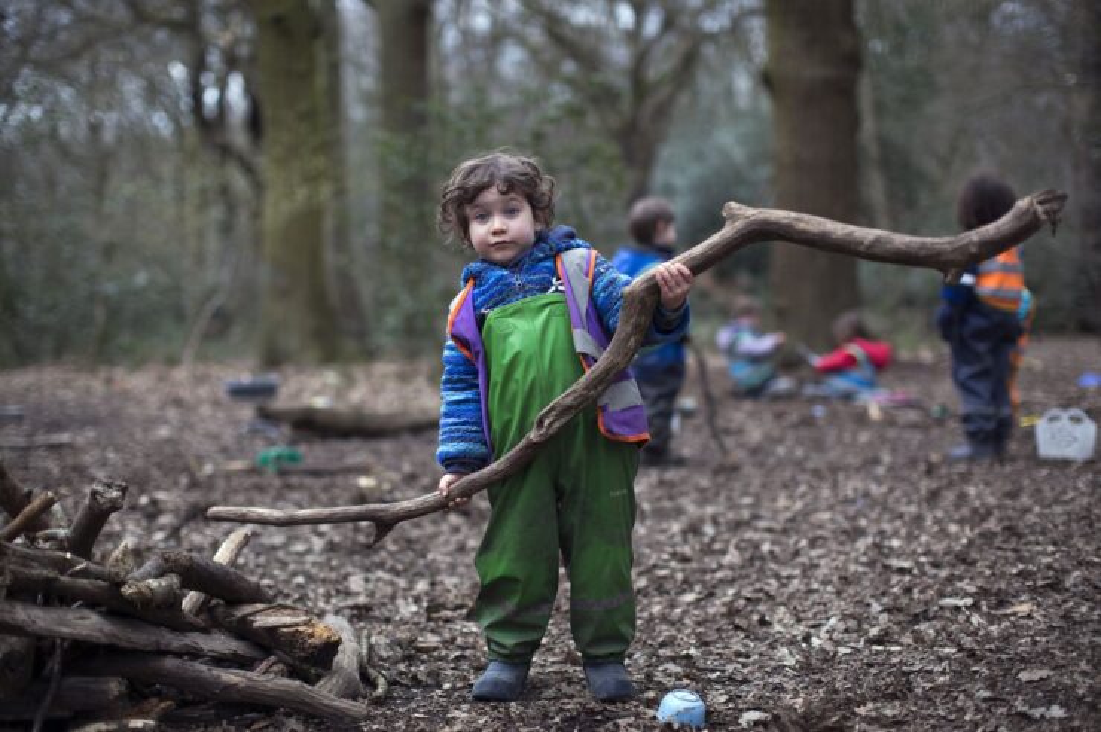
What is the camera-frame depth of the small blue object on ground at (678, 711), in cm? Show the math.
Opposite edges: (656, 711), (706, 711)
Real size across the view ≈ 14.3 cm
Size in pixels = 706 - 656 = 50 px
Focal length ≈ 1040 px
Distance from the camera = focal length · real size / size in pixels = 1040 · 14.3 / 50 = 297.4 cm
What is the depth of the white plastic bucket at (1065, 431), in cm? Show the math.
Opposite edges: (1034, 434), (1097, 434)
Real size across the view ≈ 34.5 cm
Size in pixels = 1097 - 1034 = 63 px
Distance from the camera = focal length · real size / size in pixels = 1040 · 34.5 / 63 = 569.5 cm
